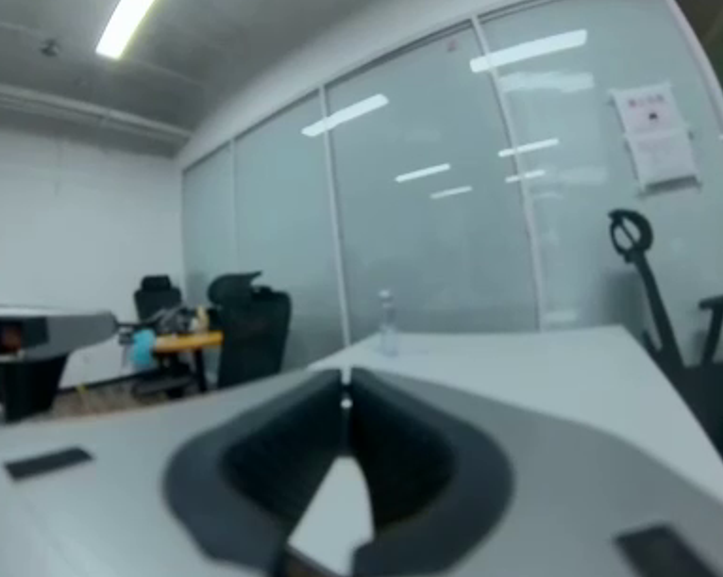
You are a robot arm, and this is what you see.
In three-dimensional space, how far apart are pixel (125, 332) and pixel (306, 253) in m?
1.26 m
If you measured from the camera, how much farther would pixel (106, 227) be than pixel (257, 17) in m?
0.49 m
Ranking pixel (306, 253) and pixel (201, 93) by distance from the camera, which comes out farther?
Pixel (201, 93)
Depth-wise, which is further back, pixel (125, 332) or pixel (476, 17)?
Pixel (125, 332)
